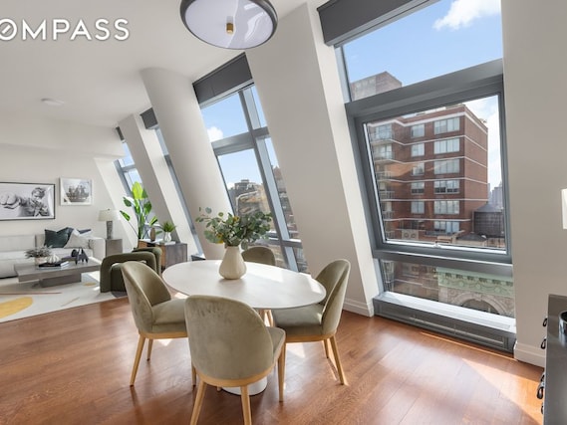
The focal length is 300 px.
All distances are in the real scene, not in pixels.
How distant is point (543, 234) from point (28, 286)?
6.70 m

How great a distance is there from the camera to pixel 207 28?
1.81 meters

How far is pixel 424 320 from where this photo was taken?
3.29 metres

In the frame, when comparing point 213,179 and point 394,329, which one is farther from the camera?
point 213,179

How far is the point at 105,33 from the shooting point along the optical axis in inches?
127

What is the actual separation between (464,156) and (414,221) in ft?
2.73

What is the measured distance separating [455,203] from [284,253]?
8.02ft

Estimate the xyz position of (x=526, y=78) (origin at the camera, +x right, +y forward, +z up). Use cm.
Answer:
(163, 212, 91)

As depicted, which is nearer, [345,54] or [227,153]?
[345,54]

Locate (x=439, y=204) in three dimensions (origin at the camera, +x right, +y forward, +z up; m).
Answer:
(1.54, 3.08, 0.08)

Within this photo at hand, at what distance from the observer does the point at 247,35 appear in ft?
6.22

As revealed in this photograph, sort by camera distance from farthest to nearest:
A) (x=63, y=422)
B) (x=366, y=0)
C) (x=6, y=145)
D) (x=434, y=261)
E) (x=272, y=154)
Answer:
(x=6, y=145)
(x=272, y=154)
(x=434, y=261)
(x=366, y=0)
(x=63, y=422)

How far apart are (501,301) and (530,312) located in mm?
529

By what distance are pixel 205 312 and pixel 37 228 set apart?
7.05m

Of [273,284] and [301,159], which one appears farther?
[301,159]

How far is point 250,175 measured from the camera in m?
4.79

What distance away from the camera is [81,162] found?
725 cm

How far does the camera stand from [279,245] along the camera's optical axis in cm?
464

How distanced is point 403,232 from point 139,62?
3.92 meters

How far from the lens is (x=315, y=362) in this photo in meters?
2.64

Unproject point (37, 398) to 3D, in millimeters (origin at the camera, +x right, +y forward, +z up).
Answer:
(-1777, 2127, -1344)

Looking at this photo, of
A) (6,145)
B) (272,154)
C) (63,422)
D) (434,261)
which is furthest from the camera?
(6,145)

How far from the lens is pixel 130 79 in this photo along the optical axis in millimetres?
4377
